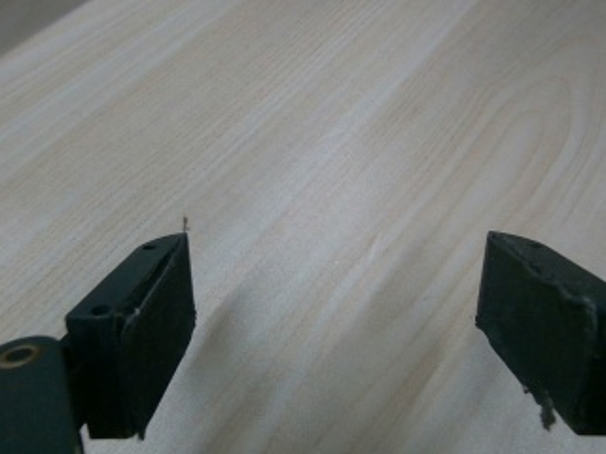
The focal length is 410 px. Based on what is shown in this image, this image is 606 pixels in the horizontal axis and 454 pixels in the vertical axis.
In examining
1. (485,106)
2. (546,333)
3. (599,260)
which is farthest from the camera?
(485,106)

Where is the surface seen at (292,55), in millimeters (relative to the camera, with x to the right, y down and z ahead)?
(-4, -68, 163)

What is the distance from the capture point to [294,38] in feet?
0.549

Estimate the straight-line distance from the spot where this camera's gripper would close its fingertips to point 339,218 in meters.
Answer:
0.021

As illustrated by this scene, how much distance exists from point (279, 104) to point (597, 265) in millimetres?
118

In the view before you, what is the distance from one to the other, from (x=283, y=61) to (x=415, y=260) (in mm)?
94

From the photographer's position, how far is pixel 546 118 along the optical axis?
150 mm

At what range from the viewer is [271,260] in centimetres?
12.6

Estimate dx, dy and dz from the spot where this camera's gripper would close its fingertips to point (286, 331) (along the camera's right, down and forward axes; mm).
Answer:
(-15, 22, 3)

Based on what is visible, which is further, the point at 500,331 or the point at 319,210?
the point at 319,210

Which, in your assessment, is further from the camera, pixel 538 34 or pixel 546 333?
pixel 538 34

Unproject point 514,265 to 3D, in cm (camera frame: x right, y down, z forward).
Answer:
(4.1, 0.8, 7.9)

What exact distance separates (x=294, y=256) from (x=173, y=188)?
4.7 cm

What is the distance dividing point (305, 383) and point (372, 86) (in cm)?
10.9

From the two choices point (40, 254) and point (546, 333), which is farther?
point (40, 254)

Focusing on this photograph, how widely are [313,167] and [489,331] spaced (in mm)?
75

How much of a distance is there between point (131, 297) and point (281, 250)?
0.206 feet

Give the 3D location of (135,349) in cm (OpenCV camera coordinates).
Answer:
(-2.7, 2.0, 6.6)

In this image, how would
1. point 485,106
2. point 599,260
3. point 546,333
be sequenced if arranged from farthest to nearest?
point 485,106, point 599,260, point 546,333

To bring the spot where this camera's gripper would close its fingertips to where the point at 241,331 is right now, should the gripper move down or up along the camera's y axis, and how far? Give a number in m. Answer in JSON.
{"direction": "down", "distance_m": 0.022}

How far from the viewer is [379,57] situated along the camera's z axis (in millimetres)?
163

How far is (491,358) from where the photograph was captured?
0.113m

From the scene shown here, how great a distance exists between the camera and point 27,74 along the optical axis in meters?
0.158

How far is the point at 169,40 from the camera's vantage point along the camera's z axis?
167mm

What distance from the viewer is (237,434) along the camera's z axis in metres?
0.105

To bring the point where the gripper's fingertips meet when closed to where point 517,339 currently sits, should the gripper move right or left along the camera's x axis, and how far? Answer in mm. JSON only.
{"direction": "right", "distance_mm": 33}

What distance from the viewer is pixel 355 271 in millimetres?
124
